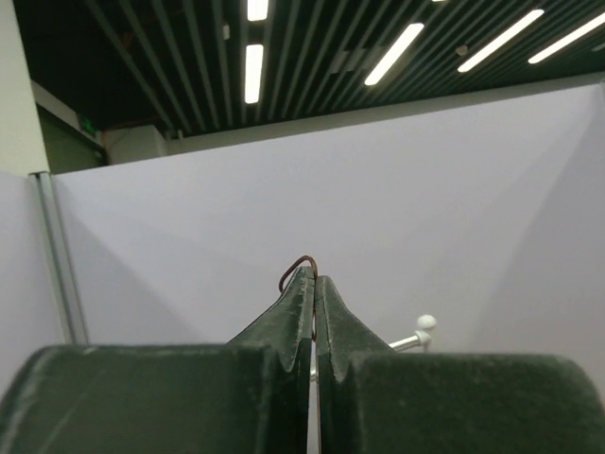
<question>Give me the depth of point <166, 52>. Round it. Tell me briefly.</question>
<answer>Point <166, 52> sits about 106 in away.</answer>
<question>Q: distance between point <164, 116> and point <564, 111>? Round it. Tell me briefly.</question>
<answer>About 134 in.</answer>
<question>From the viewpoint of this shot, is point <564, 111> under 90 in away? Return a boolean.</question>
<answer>true</answer>
